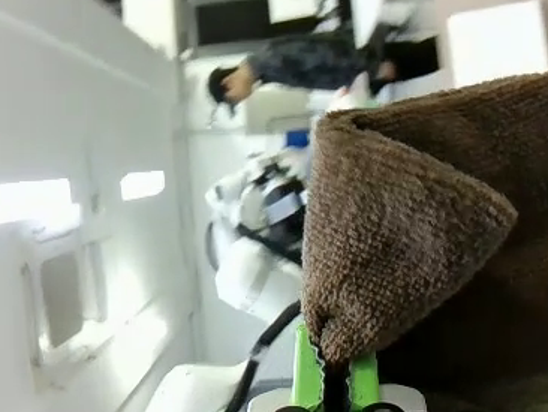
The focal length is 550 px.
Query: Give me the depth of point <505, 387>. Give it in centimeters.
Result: about 12.6 centimeters
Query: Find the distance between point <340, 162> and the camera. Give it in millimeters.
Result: about 115 millimeters
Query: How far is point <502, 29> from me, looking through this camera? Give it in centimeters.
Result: about 53.1 centimeters
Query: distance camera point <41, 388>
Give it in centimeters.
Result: about 254.7 centimeters
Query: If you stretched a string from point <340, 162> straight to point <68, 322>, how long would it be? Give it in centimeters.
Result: about 312.3 centimeters
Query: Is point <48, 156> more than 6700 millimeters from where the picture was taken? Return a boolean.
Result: false
